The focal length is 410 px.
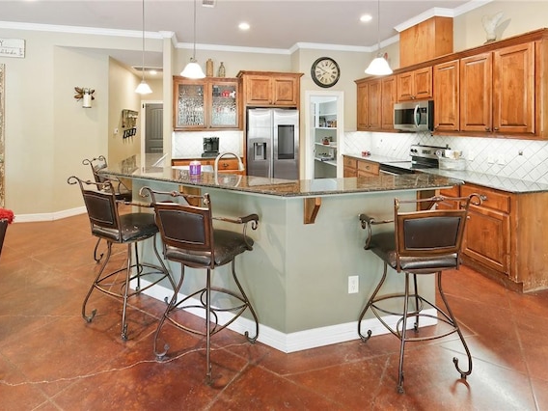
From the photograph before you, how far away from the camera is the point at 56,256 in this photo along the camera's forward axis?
442 cm

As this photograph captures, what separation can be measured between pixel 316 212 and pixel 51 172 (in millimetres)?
5132

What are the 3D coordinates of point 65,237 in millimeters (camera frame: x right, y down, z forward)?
(-2630, 407, 5167)

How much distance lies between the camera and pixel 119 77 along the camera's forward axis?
24.1ft

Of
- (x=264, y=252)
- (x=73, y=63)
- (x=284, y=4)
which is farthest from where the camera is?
(x=73, y=63)

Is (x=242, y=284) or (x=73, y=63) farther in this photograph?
(x=73, y=63)

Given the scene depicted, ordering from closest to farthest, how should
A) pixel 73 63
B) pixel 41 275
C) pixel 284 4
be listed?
pixel 41 275 → pixel 284 4 → pixel 73 63

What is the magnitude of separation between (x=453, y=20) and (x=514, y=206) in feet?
8.73

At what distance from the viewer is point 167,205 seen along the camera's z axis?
219 cm

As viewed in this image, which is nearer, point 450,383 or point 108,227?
point 450,383

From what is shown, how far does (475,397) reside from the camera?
6.60ft

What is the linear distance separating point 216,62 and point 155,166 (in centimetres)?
372

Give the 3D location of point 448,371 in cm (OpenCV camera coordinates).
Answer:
(96, 92, 224)

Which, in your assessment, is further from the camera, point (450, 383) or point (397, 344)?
point (397, 344)

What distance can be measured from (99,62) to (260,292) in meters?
5.47

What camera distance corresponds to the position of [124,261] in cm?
422

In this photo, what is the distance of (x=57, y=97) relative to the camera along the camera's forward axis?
6.00 meters

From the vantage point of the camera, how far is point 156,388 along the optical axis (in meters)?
2.13

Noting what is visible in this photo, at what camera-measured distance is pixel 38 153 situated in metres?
6.00

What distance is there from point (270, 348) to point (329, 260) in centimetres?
66

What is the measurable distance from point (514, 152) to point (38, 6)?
5602 millimetres

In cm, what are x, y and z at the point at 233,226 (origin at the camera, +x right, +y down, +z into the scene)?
(-27, 14, 274)

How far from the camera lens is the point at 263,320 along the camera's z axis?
8.52 ft
